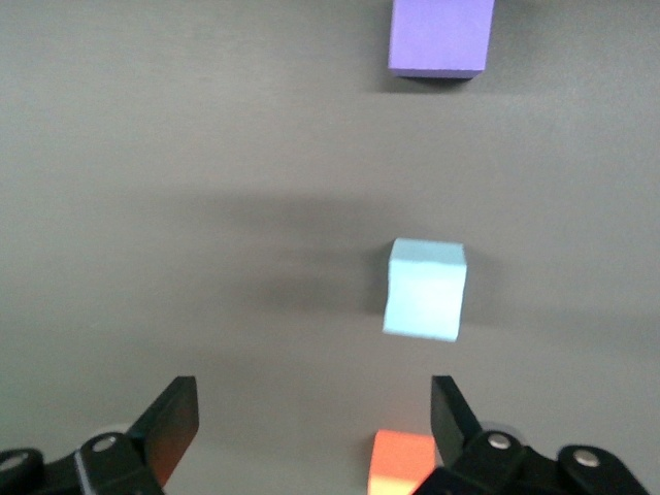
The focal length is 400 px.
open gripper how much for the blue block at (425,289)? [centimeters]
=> 5.7 centimeters
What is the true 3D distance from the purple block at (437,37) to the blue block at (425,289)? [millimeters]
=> 176 millimeters
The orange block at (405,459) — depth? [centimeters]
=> 39.8 centimeters
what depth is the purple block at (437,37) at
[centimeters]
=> 25.6 centimeters
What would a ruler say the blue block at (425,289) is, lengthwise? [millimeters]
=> 83 millimeters
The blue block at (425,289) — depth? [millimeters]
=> 308 millimeters
